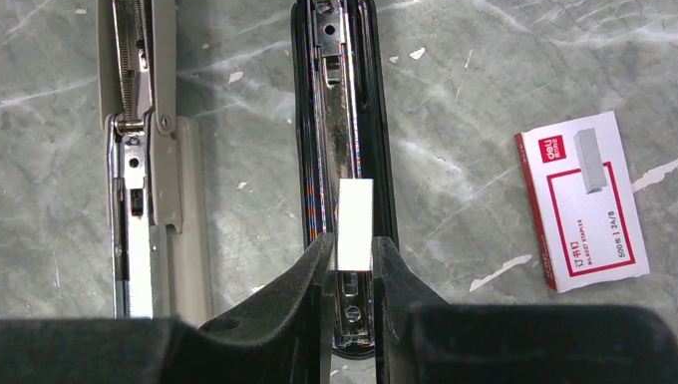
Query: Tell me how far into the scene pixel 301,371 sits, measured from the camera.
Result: ~2.9 in.
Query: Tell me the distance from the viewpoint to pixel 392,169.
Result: ~7.5 in.
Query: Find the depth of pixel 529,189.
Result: ~7.0 in.
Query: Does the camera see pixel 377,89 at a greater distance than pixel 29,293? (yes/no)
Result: No.
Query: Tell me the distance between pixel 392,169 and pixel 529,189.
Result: ~2.3 in.
